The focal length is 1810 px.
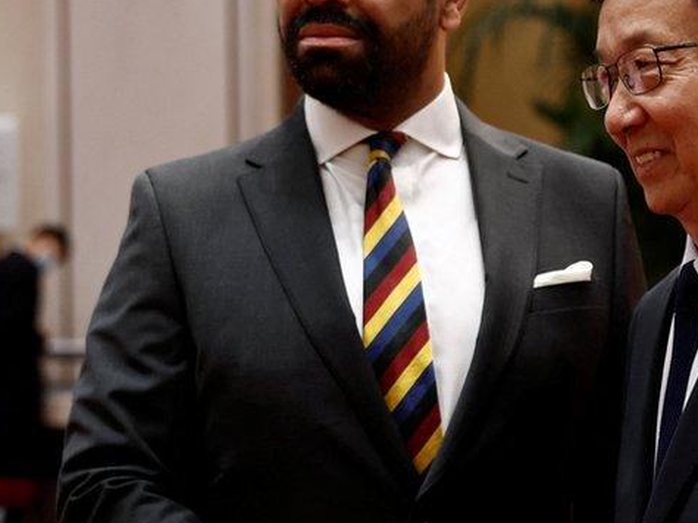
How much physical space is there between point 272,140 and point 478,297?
33cm

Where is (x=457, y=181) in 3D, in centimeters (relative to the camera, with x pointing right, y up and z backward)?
(14, 10, -225)

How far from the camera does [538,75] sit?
894 centimetres

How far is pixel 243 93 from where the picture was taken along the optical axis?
1073 centimetres

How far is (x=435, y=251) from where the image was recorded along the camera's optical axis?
2.18m

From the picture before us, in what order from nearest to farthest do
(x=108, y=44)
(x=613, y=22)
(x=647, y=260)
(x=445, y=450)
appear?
(x=613, y=22), (x=445, y=450), (x=647, y=260), (x=108, y=44)

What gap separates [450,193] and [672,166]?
2.08 feet

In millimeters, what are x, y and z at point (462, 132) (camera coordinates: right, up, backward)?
(143, 162, -2284)

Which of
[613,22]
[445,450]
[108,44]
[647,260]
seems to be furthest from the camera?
[108,44]

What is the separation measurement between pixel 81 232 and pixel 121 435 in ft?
29.9

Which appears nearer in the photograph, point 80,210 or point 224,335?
point 224,335

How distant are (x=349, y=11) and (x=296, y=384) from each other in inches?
16.8

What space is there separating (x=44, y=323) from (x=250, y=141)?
8919 mm

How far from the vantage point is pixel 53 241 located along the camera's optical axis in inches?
392

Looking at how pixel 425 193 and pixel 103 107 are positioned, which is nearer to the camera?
pixel 425 193

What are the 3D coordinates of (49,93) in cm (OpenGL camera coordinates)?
(-179, 101, -1103)

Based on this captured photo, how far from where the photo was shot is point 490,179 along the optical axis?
223 centimetres

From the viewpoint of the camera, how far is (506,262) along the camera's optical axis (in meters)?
2.14

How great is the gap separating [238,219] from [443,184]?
10.1 inches

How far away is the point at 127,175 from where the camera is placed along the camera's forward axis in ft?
36.1

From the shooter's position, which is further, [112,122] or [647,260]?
[112,122]

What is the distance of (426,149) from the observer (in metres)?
2.23

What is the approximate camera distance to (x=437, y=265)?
2.17 meters
